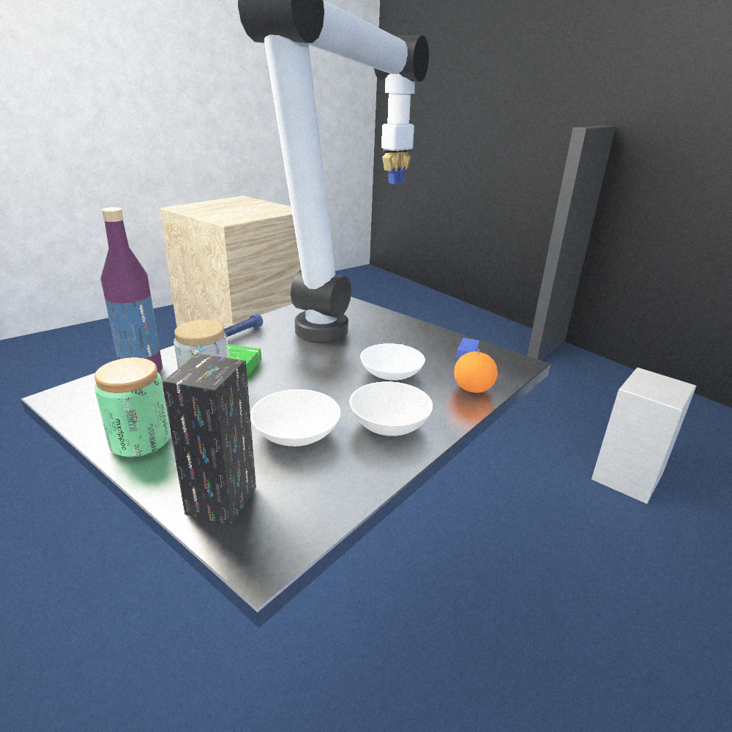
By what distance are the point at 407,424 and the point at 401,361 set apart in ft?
0.920

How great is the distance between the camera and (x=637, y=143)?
8.509 ft

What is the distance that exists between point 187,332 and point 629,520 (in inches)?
66.95

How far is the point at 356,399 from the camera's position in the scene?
873 mm

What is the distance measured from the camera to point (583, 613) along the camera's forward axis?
5.011ft

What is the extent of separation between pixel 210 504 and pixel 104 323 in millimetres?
2957

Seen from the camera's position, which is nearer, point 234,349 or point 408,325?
point 234,349

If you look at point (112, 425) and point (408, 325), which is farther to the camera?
point (408, 325)

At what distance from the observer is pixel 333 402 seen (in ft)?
2.798

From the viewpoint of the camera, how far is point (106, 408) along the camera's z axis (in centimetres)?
72.9

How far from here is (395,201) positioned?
4046 mm

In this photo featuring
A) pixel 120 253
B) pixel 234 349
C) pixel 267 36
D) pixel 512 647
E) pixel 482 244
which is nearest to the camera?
pixel 267 36

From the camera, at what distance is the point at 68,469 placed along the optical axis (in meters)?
2.009

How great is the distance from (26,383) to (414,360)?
232.8cm

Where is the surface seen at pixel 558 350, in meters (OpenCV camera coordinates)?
(1.144, -0.089, 3.097)

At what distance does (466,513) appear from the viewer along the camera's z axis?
187.4 centimetres

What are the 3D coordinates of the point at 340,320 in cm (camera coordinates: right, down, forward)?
(-5.6, -10.2, 116.3)
